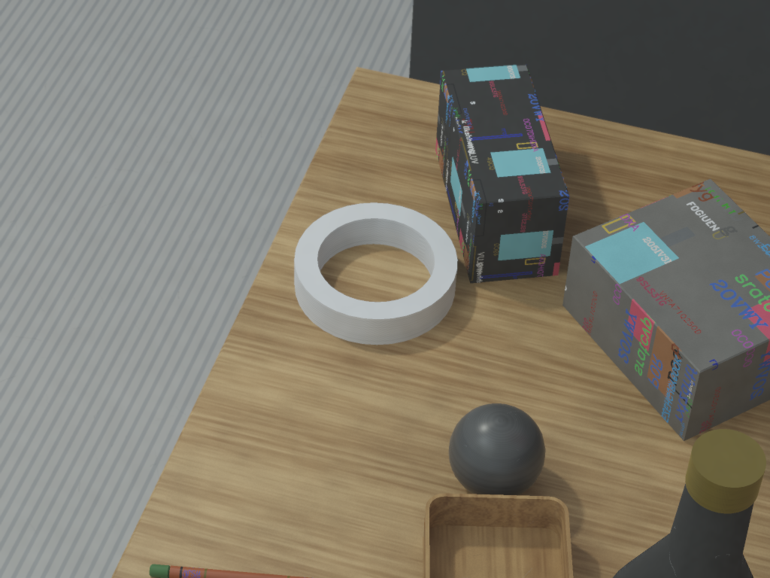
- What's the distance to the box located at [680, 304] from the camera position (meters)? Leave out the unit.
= 1.14
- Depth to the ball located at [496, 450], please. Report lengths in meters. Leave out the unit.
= 1.07
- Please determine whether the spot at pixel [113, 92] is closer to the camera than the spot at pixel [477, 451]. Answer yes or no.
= no
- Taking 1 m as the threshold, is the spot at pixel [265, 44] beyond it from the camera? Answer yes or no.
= yes
